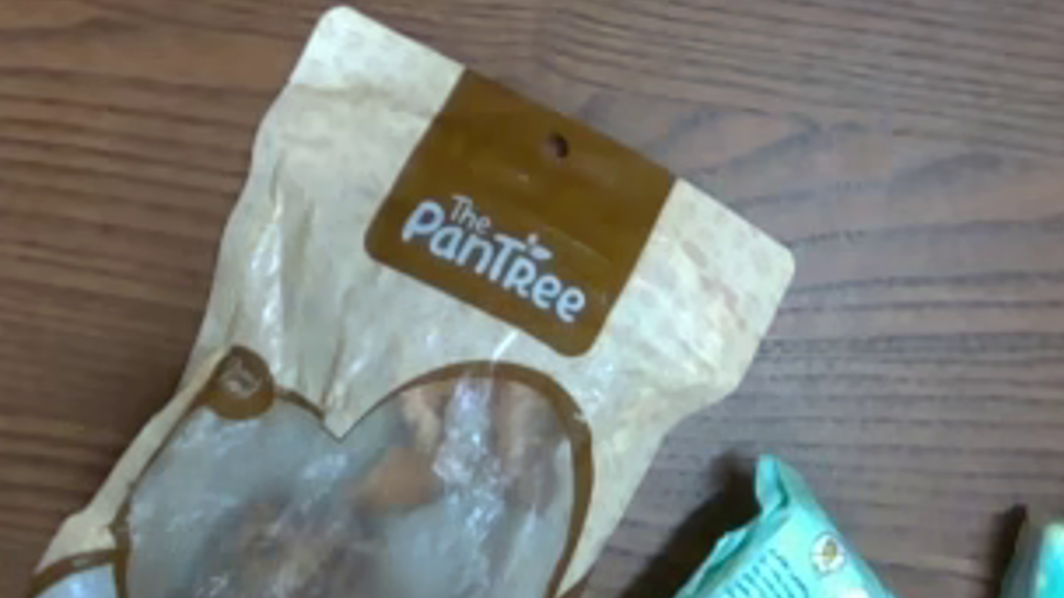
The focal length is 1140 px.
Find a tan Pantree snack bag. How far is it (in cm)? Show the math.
Location: (495, 299)
Endpoints: (187, 375), (583, 576)
Size in pixels = √((583 - 187)² + (576 - 375)²) = 444 px
Actual size ≈ 12.9 cm
Distance from the camera = focal length × actual size / size in pixels = 1140 × 12.9 / 444 = 33.1 cm
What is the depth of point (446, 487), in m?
0.31
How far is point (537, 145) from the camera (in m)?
0.32
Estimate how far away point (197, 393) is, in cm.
32.5
